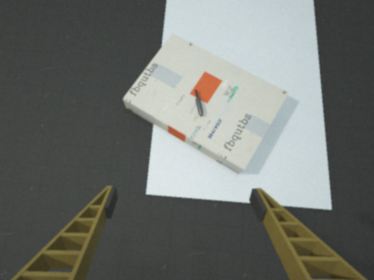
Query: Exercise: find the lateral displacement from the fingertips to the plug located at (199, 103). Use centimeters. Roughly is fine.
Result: right by 3 centimeters
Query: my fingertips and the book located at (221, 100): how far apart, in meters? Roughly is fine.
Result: 0.21 meters
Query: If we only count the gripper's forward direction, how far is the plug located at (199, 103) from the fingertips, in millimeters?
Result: 187 millimeters
